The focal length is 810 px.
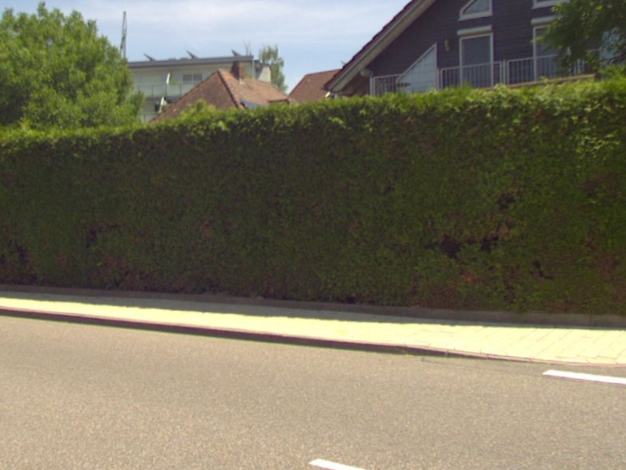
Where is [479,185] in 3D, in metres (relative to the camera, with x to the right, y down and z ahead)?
(1.91, -0.58, 10.13)

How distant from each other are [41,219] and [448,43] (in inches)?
582

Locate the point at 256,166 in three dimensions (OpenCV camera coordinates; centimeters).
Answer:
(-78, -90, 1111)

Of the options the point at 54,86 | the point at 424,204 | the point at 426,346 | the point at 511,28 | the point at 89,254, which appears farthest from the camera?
the point at 54,86

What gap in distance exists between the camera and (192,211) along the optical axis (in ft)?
38.1

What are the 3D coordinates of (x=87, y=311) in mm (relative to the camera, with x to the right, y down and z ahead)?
(-3171, 1064, 11135)

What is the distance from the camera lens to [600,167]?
10.1 m

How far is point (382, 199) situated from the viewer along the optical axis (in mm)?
10427

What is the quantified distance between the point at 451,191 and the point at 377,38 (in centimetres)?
1483

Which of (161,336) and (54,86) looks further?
(54,86)

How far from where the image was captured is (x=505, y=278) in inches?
402

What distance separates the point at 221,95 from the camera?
134ft

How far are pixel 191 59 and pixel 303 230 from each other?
2439 inches

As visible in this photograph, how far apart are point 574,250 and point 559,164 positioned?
38.2 inches

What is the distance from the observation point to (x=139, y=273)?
12.1 meters

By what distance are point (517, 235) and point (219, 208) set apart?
389 cm

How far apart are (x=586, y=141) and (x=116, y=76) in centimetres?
5471

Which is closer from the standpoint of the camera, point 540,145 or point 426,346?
point 426,346

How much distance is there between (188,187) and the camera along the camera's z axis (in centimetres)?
1162

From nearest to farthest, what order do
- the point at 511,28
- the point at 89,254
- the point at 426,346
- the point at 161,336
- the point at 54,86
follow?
the point at 426,346 → the point at 161,336 → the point at 89,254 → the point at 511,28 → the point at 54,86

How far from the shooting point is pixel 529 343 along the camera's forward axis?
921 centimetres

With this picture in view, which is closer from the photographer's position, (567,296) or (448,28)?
(567,296)

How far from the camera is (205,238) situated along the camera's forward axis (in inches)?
454
